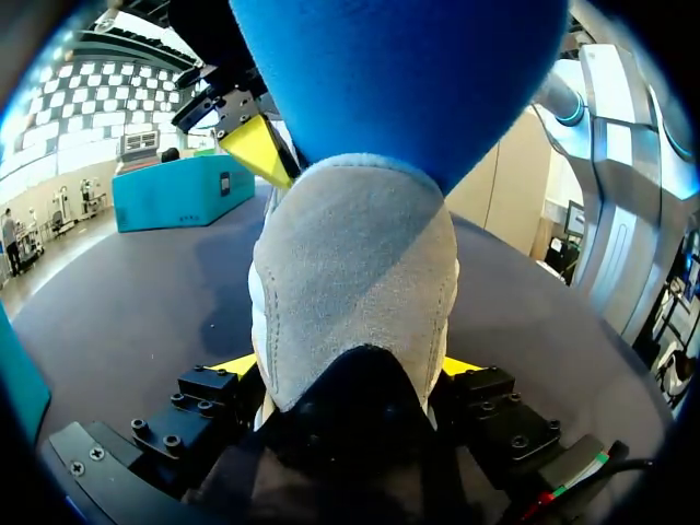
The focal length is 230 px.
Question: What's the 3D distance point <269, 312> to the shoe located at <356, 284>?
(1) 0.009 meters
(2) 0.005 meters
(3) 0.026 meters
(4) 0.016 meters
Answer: 3

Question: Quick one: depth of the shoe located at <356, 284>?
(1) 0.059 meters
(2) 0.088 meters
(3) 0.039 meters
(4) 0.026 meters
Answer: 1

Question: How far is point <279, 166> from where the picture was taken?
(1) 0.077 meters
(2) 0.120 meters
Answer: 1

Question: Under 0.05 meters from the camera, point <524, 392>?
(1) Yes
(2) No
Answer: 2

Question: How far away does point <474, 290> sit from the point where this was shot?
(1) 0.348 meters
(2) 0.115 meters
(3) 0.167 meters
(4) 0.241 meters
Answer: 4

